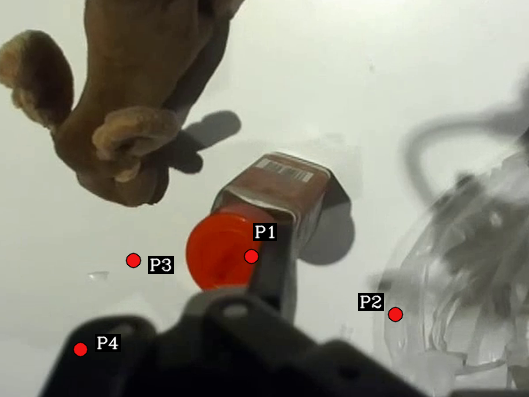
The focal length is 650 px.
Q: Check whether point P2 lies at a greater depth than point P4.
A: yes
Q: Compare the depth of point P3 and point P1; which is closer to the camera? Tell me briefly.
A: Of point P3 and point P1, the camera is closer to point P1.
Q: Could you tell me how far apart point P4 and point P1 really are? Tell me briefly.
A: Point P1 lies at a distance from point P4 of about 189 millimeters.
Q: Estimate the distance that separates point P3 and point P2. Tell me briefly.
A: Going straight from point P3 to point P2 covers 178 millimeters.
